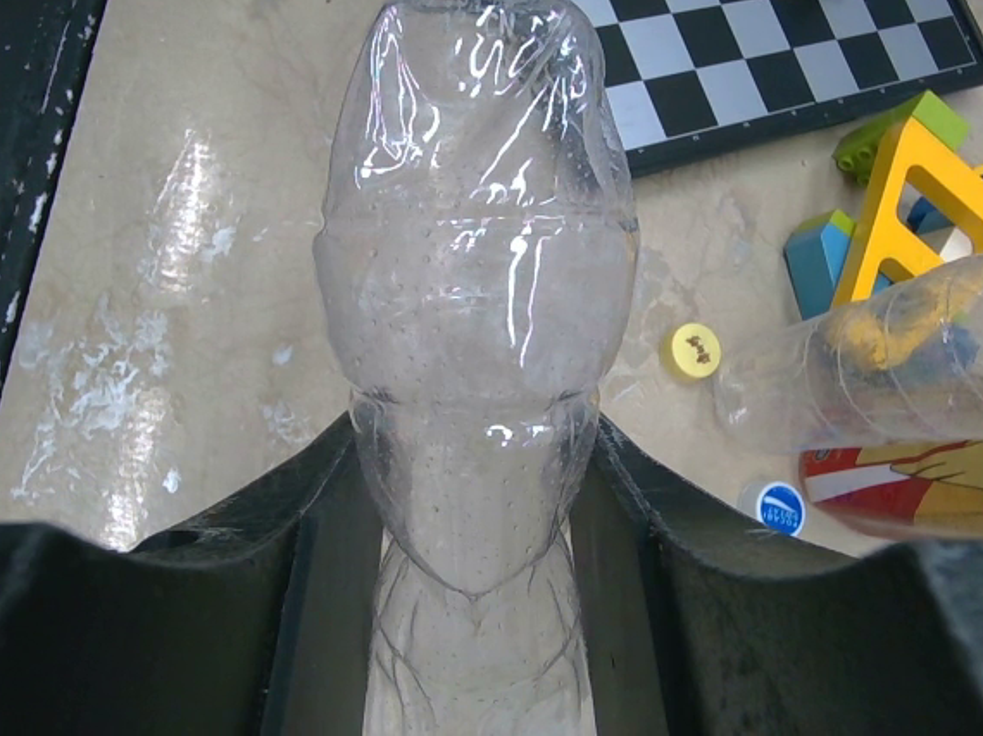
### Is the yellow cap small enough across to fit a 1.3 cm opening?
No

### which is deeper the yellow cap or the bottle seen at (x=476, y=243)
The yellow cap

